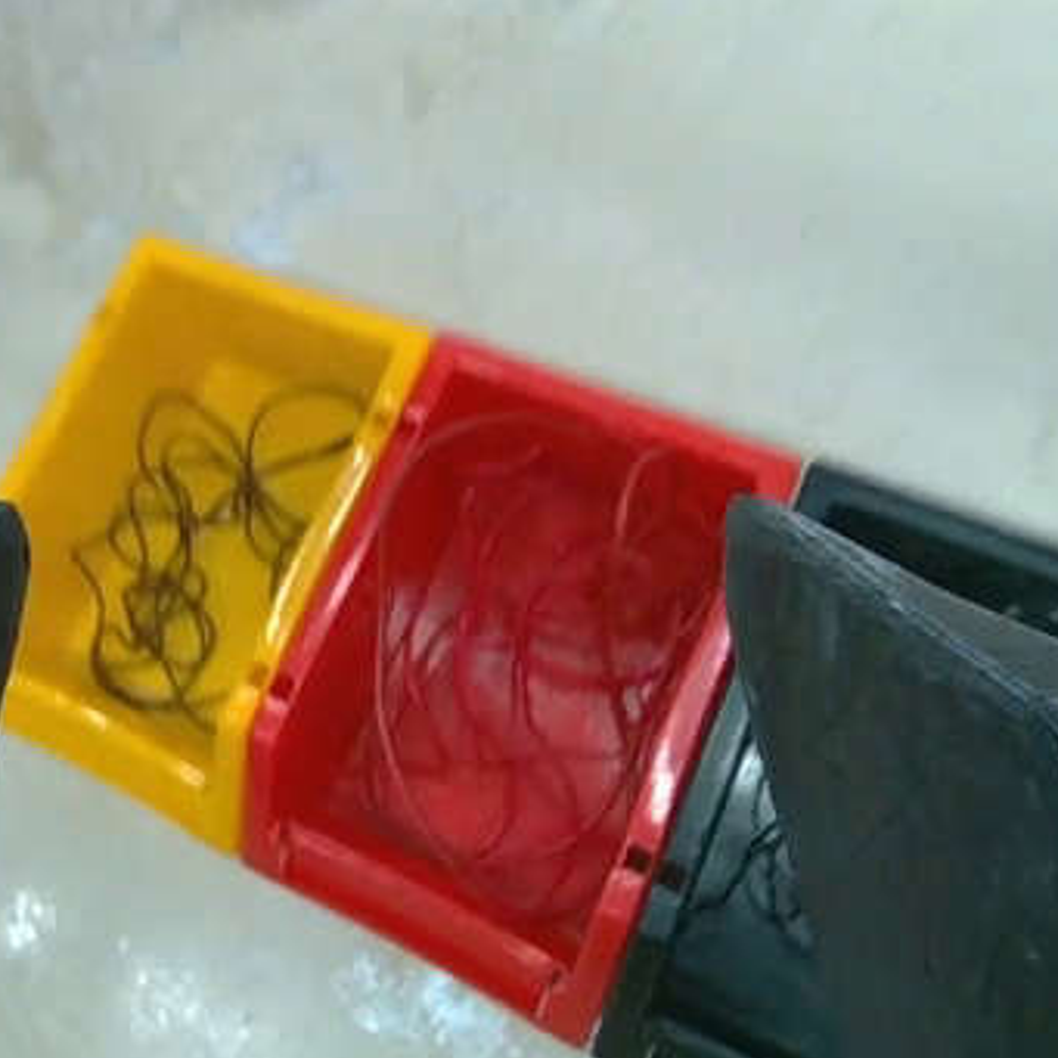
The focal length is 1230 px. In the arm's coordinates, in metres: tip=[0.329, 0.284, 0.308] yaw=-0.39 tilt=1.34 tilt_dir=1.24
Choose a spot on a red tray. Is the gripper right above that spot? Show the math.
Red tray: at (324, 836)
Going straight down, the gripper lands at: (591, 808)
Offset right in the picture ≈ -0.081 m
Offset up in the picture ≈ -0.009 m
Picture right, in the arm's axes = (cos(yaw), sin(yaw)) = (cos(-0.39), sin(-0.39)) = (0.925, -0.380)
Picture up, in the arm's axes = (-sin(yaw), cos(yaw)) = (0.380, 0.925)
Move = offset right * picture right + offset up * picture up = -0.081 * (0.925, -0.380) + (-0.009) * (0.380, 0.925) = (-0.078, 0.022) m
Goal = tip + move = (0.329, 0.284) + (-0.078, 0.022) = (0.251, 0.306) m
Distance to move = sqrt((-0.078)^2 + 0.022^2) = 0.081 m
Lined up (within 0.02 m)? 0.081 >= 0.02, so no
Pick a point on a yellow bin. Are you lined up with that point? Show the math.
Yellow bin: at (200, 454)
Going straight down, the gripper lands at: (591, 808)
Offset right in the picture ≈ -0.142 m
Offset up in the picture ≈ 0.137 m
Picture right, in the arm's axes = (cos(yaw), sin(yaw)) = (cos(-0.39), sin(-0.39)) = (0.925, -0.380)
Picture up, in the arm's axes = (-sin(yaw), cos(yaw)) = (0.380, 0.925)
Move = offset right * picture right + offset up * picture up = -0.142 * (0.925, -0.380) + 0.137 * (0.380, 0.925) = (-0.079, 0.181) m
Goal = tip + move = (0.329, 0.284) + (-0.079, 0.181) = (0.250, 0.465) m
Distance to move = sqrt((-0.079)^2 + 0.181^2) = 0.197 m
Lined up (within 0.02 m)? 0.197 >= 0.02, so no
